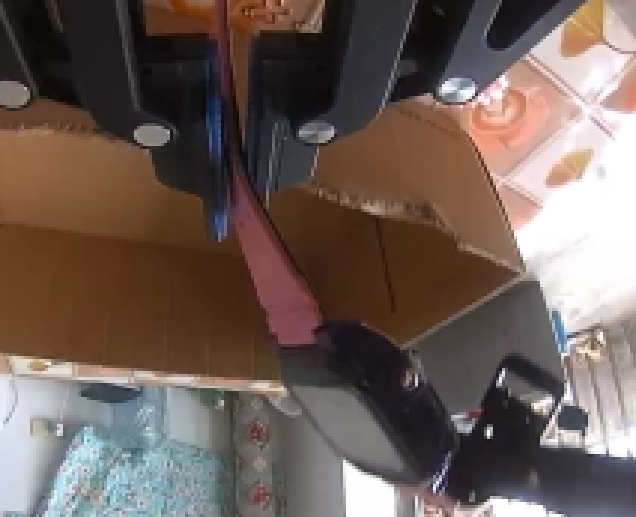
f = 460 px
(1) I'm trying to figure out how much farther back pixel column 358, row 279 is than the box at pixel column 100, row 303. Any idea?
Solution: 6.5 cm
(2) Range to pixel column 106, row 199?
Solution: 31.1 cm
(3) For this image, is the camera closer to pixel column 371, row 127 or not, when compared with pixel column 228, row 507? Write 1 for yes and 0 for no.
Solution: 1
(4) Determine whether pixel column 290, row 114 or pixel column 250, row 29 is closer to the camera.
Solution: Pixel column 290, row 114
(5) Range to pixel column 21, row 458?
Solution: 161.2 cm
